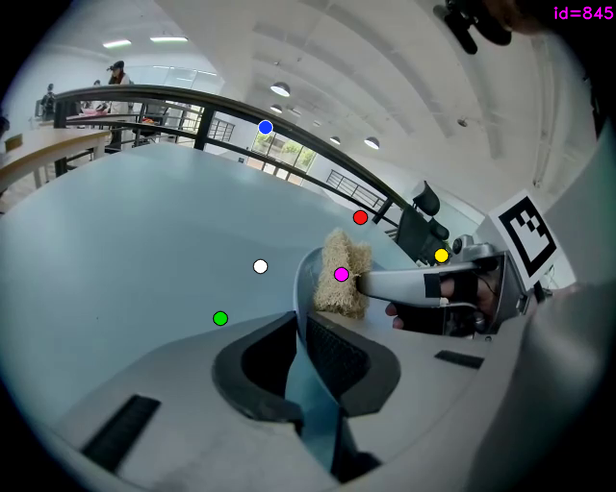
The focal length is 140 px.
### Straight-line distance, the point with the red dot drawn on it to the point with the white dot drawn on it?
73.5 cm.

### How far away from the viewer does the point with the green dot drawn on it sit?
10.0 cm.

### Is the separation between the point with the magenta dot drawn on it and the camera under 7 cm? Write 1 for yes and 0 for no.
0

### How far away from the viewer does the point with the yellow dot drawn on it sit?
134.4 cm.

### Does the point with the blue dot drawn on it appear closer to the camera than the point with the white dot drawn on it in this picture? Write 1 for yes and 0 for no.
0

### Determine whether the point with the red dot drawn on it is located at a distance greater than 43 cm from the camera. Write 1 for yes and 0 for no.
1

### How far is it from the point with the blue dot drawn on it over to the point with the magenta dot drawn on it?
83.5 cm.

